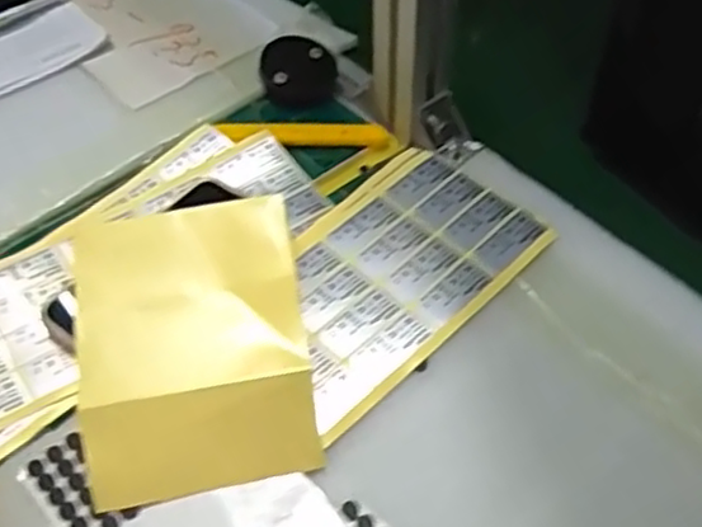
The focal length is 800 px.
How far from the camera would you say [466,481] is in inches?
16.98

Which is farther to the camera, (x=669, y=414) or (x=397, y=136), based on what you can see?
(x=397, y=136)

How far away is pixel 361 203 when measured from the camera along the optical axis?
21.78 inches

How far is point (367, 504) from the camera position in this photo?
42.6 centimetres

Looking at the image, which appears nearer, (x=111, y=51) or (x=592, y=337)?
(x=592, y=337)

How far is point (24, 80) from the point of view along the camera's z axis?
0.643 meters

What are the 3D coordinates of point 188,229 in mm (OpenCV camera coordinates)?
(-93, -19, 471)

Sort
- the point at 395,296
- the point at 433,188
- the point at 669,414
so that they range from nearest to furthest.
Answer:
the point at 669,414, the point at 395,296, the point at 433,188

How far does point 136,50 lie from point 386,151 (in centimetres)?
23.1

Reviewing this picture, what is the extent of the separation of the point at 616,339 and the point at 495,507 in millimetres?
130

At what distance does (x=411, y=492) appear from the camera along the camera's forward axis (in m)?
0.429

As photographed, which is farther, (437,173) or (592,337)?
(437,173)

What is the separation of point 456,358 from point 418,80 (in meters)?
0.208

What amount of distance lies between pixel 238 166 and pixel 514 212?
0.651 feet

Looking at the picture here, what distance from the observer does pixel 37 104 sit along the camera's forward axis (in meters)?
0.633

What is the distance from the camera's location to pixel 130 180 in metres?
0.577

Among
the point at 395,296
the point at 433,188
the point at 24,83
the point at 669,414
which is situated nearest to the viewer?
the point at 669,414

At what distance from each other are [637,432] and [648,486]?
0.033 meters

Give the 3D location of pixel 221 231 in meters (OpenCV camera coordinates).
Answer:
(-0.073, -0.018, 0.466)

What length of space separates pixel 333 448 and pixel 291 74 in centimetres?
31.3

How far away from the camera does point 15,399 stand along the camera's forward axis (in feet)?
1.552

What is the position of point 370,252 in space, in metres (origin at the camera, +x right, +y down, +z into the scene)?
(0.013, -0.007, 0.523)

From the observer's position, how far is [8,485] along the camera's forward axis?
0.439 metres
